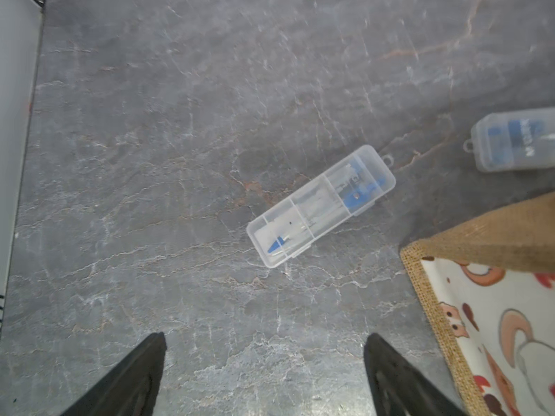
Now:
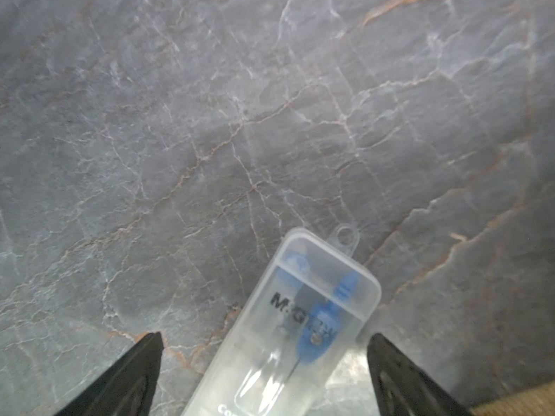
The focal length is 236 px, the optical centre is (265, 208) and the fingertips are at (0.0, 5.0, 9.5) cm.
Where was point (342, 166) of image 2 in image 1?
[363, 114]
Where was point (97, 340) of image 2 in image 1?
[223, 183]
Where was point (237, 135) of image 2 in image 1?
[316, 95]
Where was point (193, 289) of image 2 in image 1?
[281, 162]
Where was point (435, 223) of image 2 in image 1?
[405, 144]
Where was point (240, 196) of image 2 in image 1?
[313, 121]
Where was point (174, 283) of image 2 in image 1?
[271, 158]
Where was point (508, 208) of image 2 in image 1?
[440, 142]
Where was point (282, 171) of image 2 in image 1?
[335, 113]
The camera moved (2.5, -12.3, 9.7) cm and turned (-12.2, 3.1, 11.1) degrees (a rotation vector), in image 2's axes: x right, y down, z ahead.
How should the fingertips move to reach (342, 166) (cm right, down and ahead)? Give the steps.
Match in image 1: (363, 114)
Lens distortion: small, but non-square pixels can throw off triangulation
Estimated depth ≈ 10.1 cm
Right of the camera = (x - centre x) × depth / focal length = (342 - 265) × 10.1 / 236 = 3.3 cm
Down from the camera = (y - centre y) × depth / focal length = (166 - 208) × 10.1 / 236 = -1.8 cm
From the fingertips = (right, down, depth) - fingertips = (3.3, -1.8, 10.1) - (0.0, 5.0, 9.5) = (3.3, -6.8, 0.6) cm
Between the fingers? no
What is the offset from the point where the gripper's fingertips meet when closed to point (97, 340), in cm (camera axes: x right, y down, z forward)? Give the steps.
Match in image 1: (223, 183)
Lens distortion: small
With the camera's turn undone = (223, 183) rotated by (12.2, -3.1, -11.1) degrees = (198, 140)
Disparity in y = 140 - 340 = -200 px
Pixels from centre = 140 - 208 = -68 px
Depth = (focal length × move down - pixels from centre × move ahead) / disparity = (236 × (-12.3) - (-68) × 9.7) / (-200) = (-2902.8 - (-659.6)) / (-200) = -2243.2 / (-200) = 11.2 cm
Right of the camera ≈ -8.0 cm
Down from the camera ≈ 5.9 cm
From the fingertips = (right, down, depth) - fingertips = (-8.0, 5.9, 11.2) - (0.0, 5.0, 9.5) = (-8.0, 0.9, 1.7) cm
Between the fingers? no
